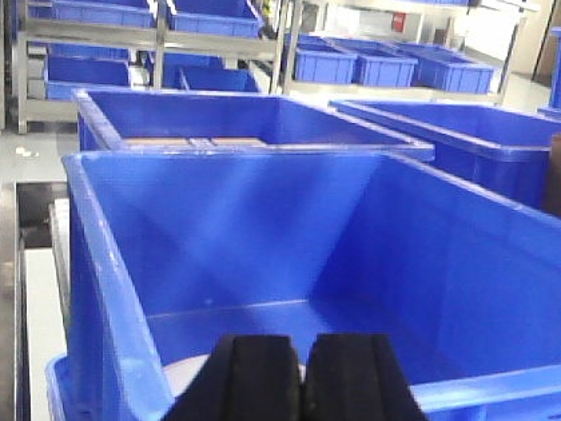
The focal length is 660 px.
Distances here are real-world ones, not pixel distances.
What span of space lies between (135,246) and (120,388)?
362 mm

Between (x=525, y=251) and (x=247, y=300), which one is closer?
(x=525, y=251)

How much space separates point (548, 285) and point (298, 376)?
0.405m

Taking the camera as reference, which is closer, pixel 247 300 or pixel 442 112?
pixel 247 300

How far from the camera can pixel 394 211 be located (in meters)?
0.642

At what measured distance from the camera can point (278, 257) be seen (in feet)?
2.154

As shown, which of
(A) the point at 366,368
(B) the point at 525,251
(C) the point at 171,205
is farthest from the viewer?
(C) the point at 171,205

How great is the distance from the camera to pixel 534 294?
1.561ft

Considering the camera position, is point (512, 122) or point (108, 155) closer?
point (108, 155)

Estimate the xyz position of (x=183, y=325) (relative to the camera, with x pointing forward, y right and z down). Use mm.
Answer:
(613, -89, 106)

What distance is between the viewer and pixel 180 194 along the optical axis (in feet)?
1.962

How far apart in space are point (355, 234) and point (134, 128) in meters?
0.483

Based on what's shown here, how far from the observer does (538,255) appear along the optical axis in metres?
0.471

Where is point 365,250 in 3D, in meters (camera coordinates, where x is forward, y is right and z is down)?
(0.682, 0.088, 0.042)

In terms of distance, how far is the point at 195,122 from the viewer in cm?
105.6

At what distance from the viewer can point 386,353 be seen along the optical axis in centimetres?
10.8

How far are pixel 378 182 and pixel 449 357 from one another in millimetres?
185

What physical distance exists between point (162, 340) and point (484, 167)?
43.2 centimetres

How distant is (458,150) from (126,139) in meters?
0.498

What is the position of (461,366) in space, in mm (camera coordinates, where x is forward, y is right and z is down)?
(557, 152, 131)

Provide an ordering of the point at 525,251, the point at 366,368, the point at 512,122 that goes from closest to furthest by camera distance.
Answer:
the point at 366,368 → the point at 525,251 → the point at 512,122

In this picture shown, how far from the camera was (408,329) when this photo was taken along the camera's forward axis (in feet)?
2.051

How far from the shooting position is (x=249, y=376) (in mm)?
103
